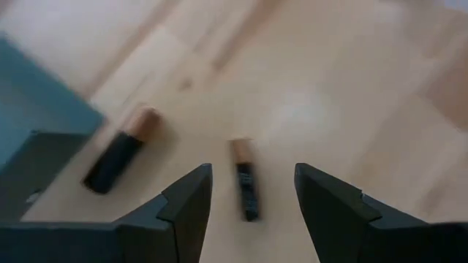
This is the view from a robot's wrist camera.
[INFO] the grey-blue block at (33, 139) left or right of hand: Left
